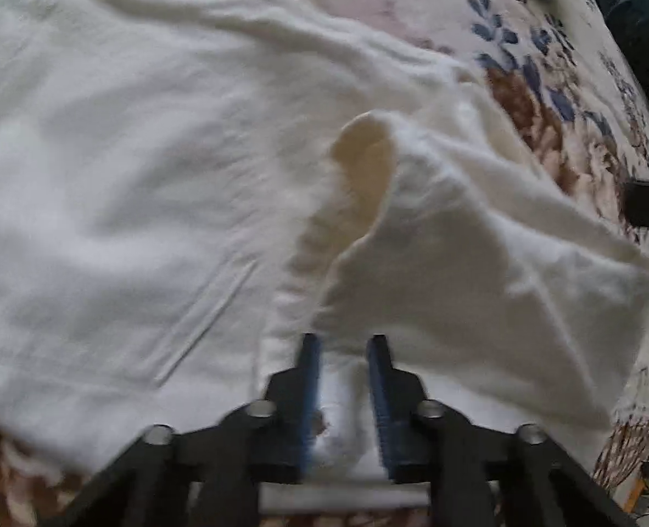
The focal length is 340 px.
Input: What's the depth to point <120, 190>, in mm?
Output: 94
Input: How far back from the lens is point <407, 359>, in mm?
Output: 136
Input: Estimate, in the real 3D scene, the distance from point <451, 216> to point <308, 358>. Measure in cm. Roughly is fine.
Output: 7
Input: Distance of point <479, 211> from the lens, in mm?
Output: 118
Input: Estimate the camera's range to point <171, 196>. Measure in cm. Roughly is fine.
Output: 10
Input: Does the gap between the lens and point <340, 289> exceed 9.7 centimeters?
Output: Yes
